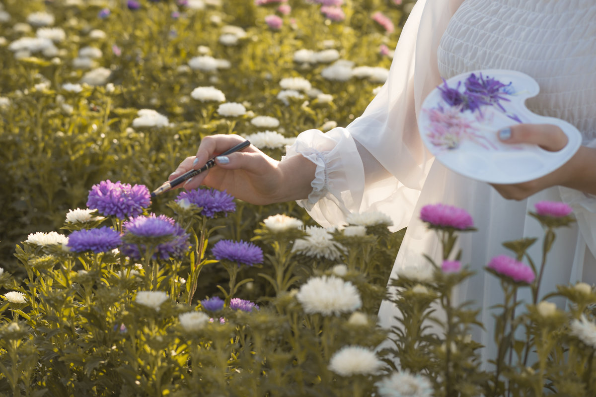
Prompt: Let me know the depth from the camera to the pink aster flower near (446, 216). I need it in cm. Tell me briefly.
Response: 100.0 centimeters or so.

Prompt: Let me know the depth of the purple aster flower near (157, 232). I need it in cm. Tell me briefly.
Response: 113.1 centimeters or so.

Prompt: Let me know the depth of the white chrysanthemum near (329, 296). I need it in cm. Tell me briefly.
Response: 102.0 centimeters or so.

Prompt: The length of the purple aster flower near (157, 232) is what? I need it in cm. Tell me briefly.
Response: Estimated 8.0 centimeters.

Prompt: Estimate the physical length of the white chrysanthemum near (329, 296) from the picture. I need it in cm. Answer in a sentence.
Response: I make the white chrysanthemum near (329, 296) about 7.1 centimeters.

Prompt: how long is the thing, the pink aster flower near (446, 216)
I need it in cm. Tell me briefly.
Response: Somewhere around 5.9 centimeters.

